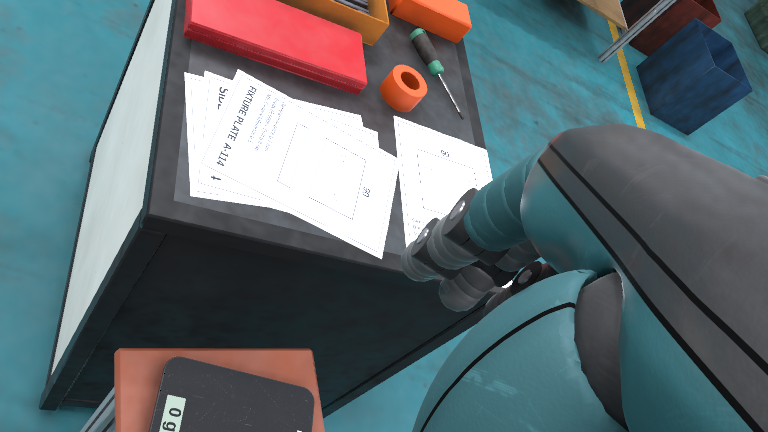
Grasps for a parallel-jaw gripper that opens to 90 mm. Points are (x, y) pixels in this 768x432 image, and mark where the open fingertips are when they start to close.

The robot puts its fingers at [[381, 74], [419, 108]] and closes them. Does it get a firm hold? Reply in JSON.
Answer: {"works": true}

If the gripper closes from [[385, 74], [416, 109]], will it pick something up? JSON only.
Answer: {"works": true}

